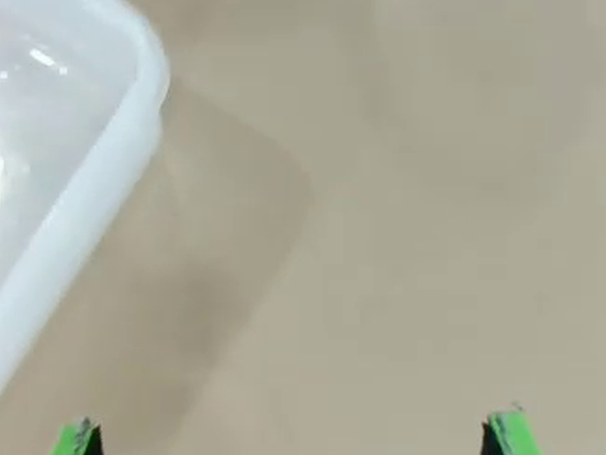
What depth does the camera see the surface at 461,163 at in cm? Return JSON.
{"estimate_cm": 43.4}
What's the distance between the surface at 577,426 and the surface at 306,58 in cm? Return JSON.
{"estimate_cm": 30.2}
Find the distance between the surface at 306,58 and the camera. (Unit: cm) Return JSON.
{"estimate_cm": 44.6}
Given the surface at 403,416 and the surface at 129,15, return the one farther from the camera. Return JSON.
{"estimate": "surface at 403,416"}
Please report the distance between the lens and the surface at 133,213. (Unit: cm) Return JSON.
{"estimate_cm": 42.5}
